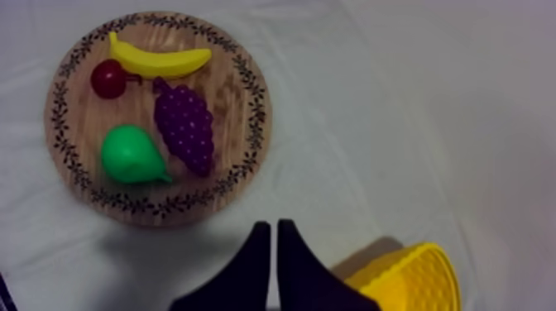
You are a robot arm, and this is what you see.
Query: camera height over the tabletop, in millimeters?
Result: 387 millimeters
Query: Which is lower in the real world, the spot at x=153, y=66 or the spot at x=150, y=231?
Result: the spot at x=150, y=231
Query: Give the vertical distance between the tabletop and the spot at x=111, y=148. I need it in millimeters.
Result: 50 millimeters
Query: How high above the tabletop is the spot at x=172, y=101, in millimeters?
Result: 45 millimeters
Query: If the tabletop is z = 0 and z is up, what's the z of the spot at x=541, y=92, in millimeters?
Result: 245 millimeters
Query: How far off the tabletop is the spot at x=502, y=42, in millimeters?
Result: 222 millimeters
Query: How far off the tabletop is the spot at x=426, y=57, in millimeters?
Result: 85 millimeters
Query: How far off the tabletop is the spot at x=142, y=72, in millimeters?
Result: 20 millimeters
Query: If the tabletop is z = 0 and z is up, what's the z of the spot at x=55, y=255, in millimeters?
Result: 0 millimeters
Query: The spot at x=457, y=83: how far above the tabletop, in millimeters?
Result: 113 millimeters
